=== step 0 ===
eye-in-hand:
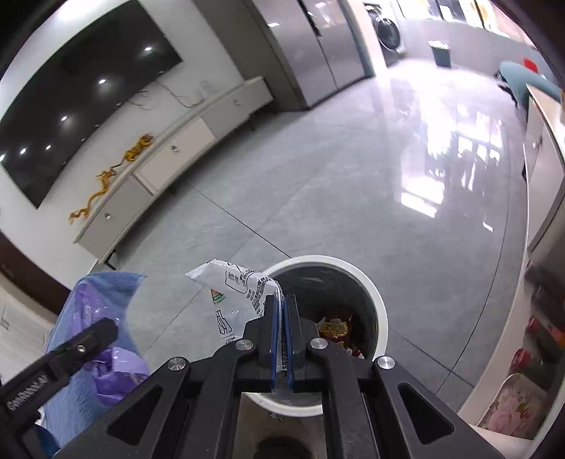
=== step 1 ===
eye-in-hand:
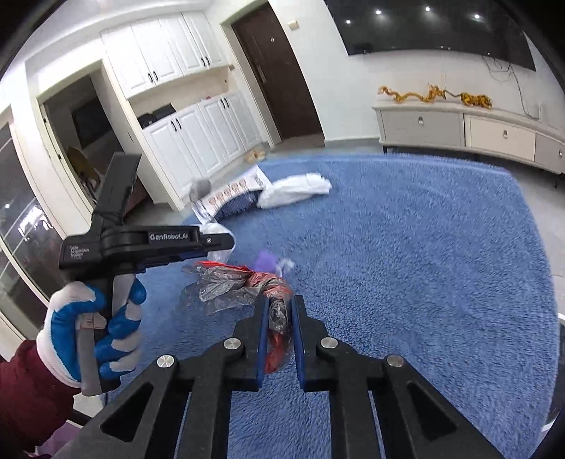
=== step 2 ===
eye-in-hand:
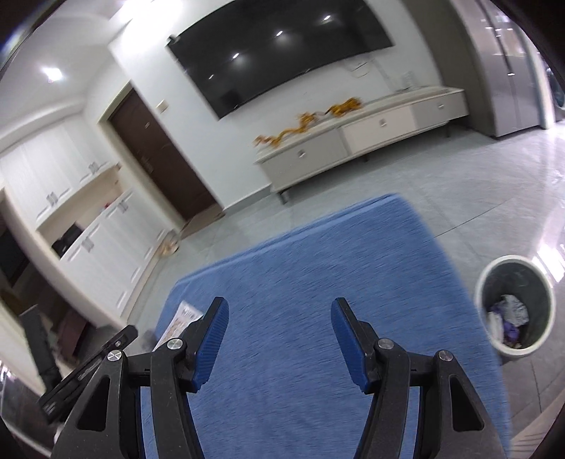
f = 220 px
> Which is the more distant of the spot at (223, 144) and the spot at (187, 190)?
The spot at (187, 190).
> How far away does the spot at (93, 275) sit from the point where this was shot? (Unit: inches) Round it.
59 inches.
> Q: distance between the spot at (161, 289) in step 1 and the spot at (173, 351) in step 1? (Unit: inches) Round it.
5 inches.
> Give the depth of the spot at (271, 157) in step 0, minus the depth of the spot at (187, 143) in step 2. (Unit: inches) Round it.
-18 inches.
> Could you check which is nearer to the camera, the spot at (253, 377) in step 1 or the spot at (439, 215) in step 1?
The spot at (253, 377) in step 1.
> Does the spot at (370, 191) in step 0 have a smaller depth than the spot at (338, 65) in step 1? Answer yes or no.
Yes.
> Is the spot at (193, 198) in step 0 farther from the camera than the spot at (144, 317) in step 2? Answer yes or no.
No.
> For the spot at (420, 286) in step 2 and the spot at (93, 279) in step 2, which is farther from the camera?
The spot at (93, 279) in step 2.
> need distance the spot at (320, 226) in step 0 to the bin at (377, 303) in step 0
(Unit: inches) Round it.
19 inches.
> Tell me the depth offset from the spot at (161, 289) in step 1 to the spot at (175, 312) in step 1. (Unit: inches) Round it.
-2 inches.
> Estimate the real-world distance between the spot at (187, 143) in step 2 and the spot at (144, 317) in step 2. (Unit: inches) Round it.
63 inches.
